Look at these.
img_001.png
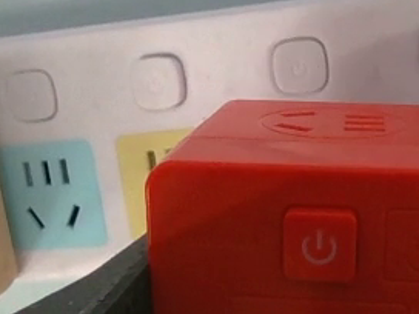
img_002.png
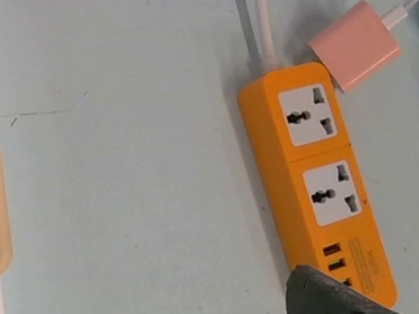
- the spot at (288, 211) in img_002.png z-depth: 35.2 cm.
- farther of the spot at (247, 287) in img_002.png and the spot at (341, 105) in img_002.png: The spot at (341, 105) in img_002.png.
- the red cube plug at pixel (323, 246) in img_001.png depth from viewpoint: 10.5 cm.
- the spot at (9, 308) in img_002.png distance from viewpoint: 28.8 cm.
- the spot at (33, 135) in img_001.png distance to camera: 21.5 cm.
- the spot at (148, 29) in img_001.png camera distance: 19.6 cm.
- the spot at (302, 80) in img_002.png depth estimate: 36.0 cm.
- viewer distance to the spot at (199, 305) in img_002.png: 33.5 cm.
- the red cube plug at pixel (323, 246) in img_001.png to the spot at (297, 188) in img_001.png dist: 1.0 cm.
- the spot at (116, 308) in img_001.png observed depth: 10.0 cm.
